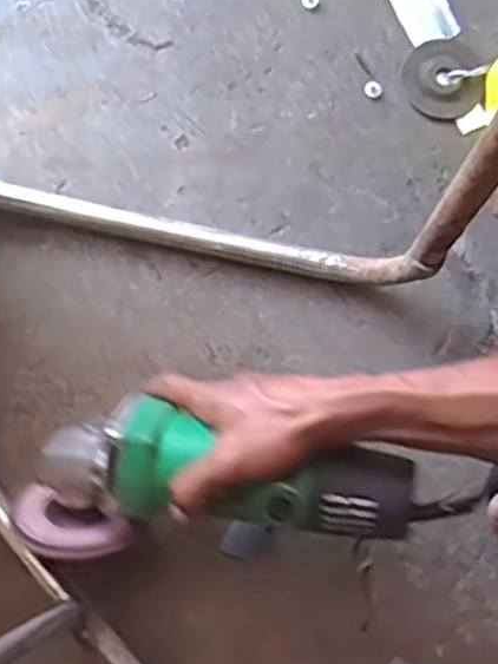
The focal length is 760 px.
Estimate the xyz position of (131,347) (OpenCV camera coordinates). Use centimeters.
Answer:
(-9.4, 1.0, 63.3)

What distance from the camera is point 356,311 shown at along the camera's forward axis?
0.626 meters

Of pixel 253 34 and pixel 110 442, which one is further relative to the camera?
pixel 253 34

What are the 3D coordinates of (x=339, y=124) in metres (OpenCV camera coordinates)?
(0.078, -0.180, 0.638)

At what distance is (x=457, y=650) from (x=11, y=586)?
1.111 feet

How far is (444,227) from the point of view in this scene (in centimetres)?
45.8

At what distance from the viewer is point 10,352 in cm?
64.0

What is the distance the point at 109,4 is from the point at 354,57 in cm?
22.7

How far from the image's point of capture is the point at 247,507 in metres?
0.513

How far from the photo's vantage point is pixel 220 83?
0.646 meters

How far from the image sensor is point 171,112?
64.4 cm

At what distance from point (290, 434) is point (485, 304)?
244mm

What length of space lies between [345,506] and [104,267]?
27.5 centimetres

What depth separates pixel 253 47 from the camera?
648mm

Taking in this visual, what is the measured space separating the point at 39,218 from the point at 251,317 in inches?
7.58

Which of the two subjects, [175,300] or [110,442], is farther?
[175,300]

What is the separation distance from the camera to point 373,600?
621 millimetres

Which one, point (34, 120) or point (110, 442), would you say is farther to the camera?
point (34, 120)

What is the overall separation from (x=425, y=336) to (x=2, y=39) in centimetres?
45.1

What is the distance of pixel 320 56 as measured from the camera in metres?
0.644

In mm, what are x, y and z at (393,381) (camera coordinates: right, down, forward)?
(89, 29, 471)
